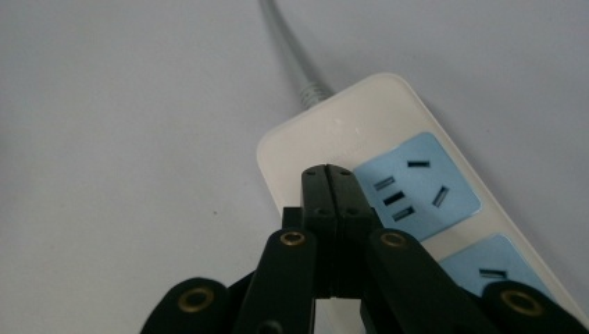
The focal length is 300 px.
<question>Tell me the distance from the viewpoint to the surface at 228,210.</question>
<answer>154 mm</answer>
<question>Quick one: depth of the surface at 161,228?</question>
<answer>161 mm</answer>
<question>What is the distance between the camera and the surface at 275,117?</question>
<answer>164 mm</answer>
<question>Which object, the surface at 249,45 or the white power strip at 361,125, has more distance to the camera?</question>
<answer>the surface at 249,45</answer>
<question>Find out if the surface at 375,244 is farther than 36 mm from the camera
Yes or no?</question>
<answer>yes</answer>
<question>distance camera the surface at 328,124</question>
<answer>124 mm</answer>
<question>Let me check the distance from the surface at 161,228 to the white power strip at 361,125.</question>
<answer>117 mm</answer>
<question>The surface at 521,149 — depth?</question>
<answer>129 mm</answer>
